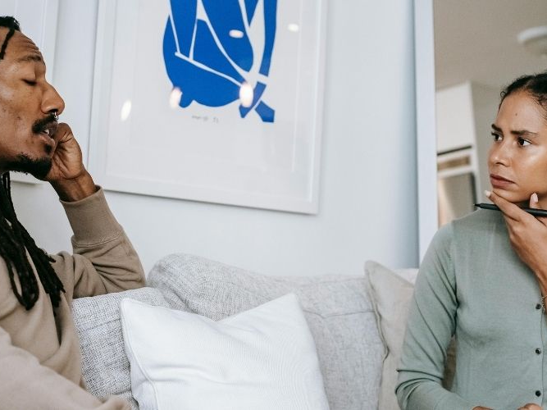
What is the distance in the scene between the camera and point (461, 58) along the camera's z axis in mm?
2598

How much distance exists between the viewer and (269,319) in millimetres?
1474

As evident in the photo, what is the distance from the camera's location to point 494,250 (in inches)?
63.5

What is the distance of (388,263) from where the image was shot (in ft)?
8.70

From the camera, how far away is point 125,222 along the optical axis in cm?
187

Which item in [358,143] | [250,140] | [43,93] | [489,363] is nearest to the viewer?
[43,93]

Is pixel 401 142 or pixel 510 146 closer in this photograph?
pixel 510 146

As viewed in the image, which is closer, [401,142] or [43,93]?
[43,93]

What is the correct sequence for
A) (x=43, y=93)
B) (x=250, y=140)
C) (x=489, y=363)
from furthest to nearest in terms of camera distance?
(x=250, y=140) > (x=489, y=363) > (x=43, y=93)

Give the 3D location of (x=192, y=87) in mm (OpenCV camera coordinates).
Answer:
(-247, -357, 2026)

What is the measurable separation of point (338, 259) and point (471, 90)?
0.83 metres

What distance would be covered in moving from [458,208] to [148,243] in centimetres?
128

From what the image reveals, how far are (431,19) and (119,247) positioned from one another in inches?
66.9

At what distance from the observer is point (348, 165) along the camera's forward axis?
2527 mm

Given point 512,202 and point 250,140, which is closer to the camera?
point 512,202

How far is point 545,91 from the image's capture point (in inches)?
60.5

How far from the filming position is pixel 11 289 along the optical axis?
1.10m

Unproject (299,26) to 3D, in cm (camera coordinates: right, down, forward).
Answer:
(9, -63, 235)

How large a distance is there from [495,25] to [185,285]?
1.74m

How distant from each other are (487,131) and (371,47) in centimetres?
55

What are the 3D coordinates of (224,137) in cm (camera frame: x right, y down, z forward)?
(-16, -21, 210)

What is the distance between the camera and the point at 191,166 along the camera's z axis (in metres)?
2.02

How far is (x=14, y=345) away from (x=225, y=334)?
0.45m
